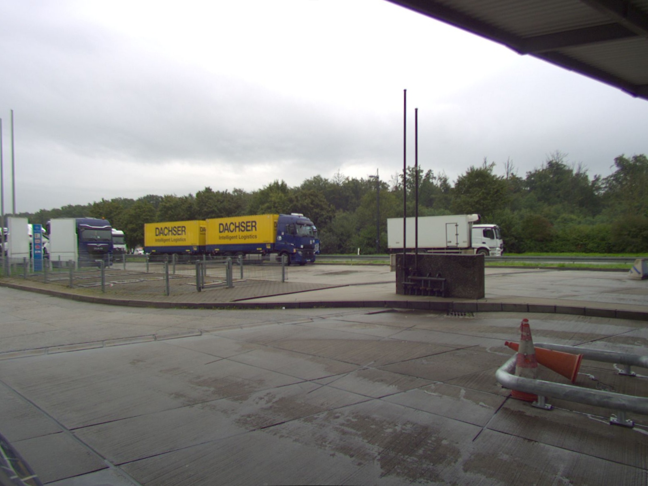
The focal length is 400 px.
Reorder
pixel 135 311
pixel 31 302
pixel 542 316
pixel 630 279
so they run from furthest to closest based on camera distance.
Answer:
pixel 630 279 > pixel 31 302 > pixel 135 311 > pixel 542 316

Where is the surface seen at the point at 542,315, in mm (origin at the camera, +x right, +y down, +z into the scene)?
(4388, 1406, 8196)

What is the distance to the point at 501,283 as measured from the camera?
15650 mm

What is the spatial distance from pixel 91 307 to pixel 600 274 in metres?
21.1

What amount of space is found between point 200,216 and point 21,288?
45469 millimetres

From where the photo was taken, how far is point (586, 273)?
64.8 feet

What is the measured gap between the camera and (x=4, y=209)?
26.5 metres

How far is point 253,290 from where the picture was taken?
12.2 meters

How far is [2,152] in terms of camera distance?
86.8 ft

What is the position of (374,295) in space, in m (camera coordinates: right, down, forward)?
(1.34, 1.36, 10.80)

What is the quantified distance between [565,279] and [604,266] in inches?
295

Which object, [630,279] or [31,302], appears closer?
[31,302]

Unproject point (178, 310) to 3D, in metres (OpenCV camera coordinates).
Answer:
(-3.52, 1.59, 9.70)

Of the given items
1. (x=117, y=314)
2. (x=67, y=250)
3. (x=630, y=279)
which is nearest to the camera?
(x=117, y=314)

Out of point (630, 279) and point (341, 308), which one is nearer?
point (341, 308)

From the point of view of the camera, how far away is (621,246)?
3690 cm

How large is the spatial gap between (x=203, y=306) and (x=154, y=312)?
3.66 feet

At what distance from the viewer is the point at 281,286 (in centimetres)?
1316

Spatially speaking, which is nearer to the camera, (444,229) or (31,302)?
(31,302)

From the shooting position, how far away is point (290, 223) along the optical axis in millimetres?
30742

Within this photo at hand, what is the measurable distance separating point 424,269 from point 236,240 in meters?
25.4

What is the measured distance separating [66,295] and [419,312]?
10.6 meters

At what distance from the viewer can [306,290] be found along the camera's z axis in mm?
12321
